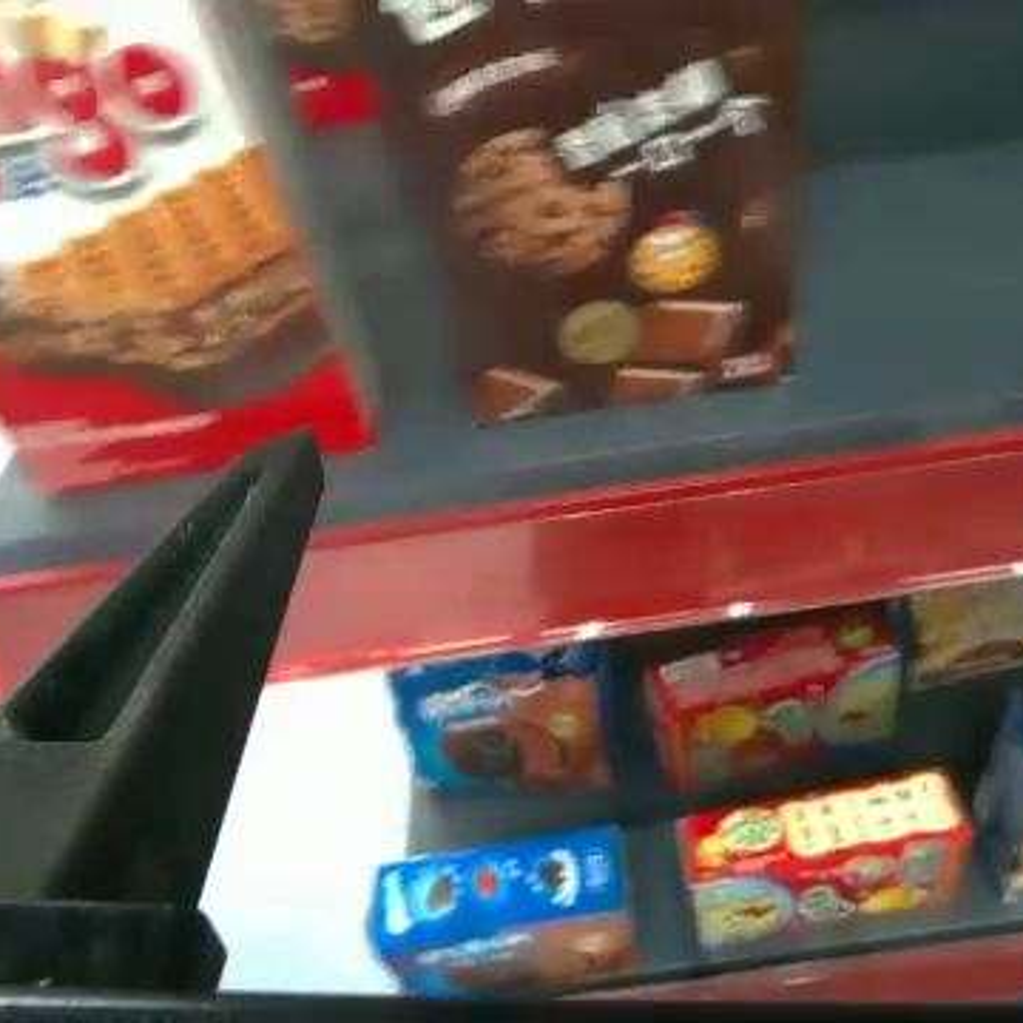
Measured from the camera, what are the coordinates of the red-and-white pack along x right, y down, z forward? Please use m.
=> (-0.117, -0.081, 0.187)
